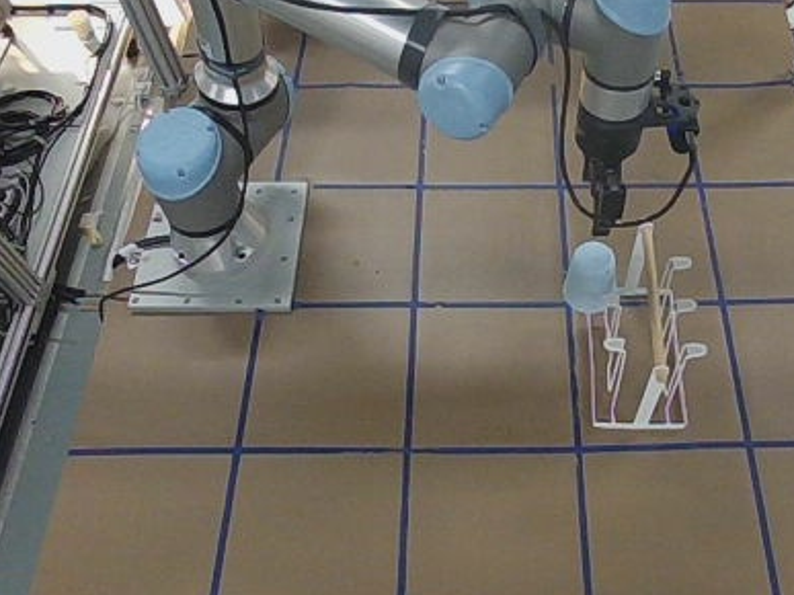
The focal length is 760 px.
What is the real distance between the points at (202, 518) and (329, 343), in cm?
30.5
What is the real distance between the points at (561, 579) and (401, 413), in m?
0.32
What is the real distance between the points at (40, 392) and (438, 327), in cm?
141.1
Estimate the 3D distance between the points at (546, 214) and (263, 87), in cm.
48.6
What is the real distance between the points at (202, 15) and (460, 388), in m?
0.60
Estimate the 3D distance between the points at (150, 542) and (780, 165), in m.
1.16
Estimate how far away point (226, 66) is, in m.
1.01
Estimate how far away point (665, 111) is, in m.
0.83
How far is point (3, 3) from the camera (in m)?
2.35
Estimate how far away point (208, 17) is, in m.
0.94
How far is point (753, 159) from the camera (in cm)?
132.4
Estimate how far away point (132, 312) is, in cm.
117.5
